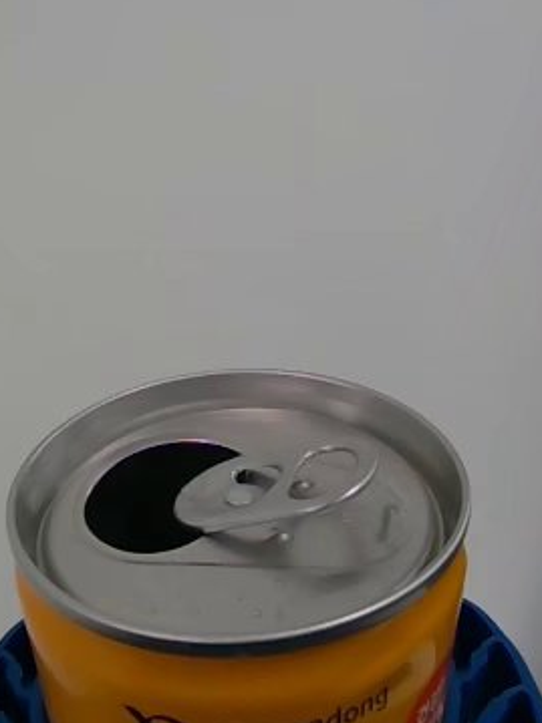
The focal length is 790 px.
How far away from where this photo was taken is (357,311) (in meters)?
0.379

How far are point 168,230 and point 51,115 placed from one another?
0.062m

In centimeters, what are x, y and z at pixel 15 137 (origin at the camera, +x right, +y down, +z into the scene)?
(-8.1, -7.1, 24.8)

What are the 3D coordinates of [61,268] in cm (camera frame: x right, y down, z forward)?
(-7.2, -3.2, 26.9)

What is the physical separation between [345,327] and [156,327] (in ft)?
0.355

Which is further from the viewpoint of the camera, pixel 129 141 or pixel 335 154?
pixel 335 154

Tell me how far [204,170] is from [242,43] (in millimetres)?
53

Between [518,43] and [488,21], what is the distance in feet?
0.110

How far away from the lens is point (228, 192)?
31.4 centimetres

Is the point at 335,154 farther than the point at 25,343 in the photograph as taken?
Yes

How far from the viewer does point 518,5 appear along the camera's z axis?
1.436ft

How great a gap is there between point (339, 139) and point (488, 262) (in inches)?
5.64

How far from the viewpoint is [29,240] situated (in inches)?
10.16

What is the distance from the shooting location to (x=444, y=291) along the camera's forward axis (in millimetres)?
426

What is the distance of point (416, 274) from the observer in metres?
0.406

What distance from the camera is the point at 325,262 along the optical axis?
360 millimetres

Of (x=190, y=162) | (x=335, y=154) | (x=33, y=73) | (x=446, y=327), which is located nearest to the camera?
(x=33, y=73)

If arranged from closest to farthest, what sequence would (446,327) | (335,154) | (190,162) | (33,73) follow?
(33,73), (190,162), (335,154), (446,327)

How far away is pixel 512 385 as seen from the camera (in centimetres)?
49.6

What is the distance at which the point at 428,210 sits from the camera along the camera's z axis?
1.329ft

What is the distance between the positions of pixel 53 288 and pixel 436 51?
0.239m

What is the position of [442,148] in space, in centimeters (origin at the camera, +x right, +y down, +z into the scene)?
(8.8, -11.0, 40.6)

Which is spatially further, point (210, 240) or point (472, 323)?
point (472, 323)
